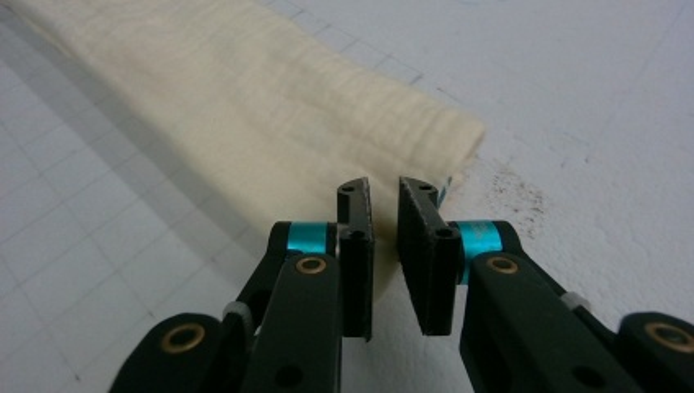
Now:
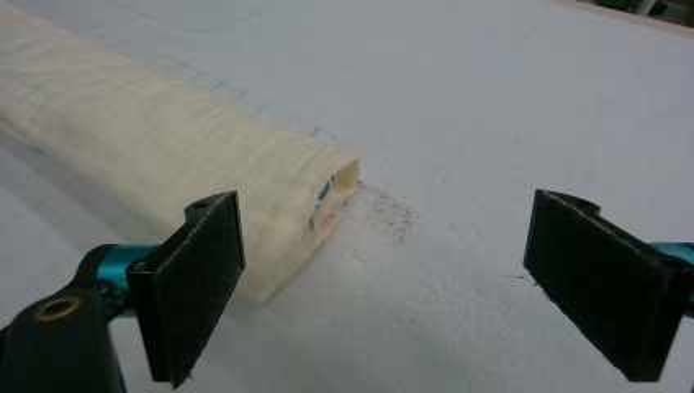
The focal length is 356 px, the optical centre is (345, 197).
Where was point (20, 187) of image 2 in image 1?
[76, 118]
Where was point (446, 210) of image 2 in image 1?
[589, 199]
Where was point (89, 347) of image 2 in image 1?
on the gripper
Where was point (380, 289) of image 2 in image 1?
hidden
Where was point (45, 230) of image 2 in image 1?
[101, 171]
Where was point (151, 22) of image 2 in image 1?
out of view
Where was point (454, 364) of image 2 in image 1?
out of view
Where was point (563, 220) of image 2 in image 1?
on the gripper
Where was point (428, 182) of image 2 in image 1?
[564, 159]
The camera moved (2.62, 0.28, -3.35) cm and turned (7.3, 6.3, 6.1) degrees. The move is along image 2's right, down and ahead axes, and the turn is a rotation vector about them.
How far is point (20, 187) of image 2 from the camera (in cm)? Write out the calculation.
Same point in image 1: (76, 118)
Lens distortion: small
With the camera's turn undone = (76, 118) rotated by (-7.3, -6.3, -6.1) degrees = (9, 192)
Shift in x = 9 - 20 = -11 px
Pixels from centre = 9 - 345 = -336 px
Depth = (focal length * move right - pixels from centre * move ahead) / shift = (356 * 2.62 - (-336) * (-3.35)) / (-11) = (932.72 - 1125.6) / (-11) = -192.88 / (-11) = 17.5 cm
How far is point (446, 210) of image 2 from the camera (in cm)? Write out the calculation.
Same point in image 1: (589, 199)
Lens distortion: small
With the camera's turn undone = (589, 199) rotated by (-7.3, -6.3, -6.1) degrees = (537, 220)
Shift in x = 537 - 446 = 91 px
Pixels from centre = 537 - 345 = 192 px
Depth = (focal length * move right - pixels from centre * move ahead) / shift = (356 * 2.62 - 192 * (-3.35)) / 91 = (932.72 - (-643.2)) / 91 = 1575.92 / 91 = 17.3 cm
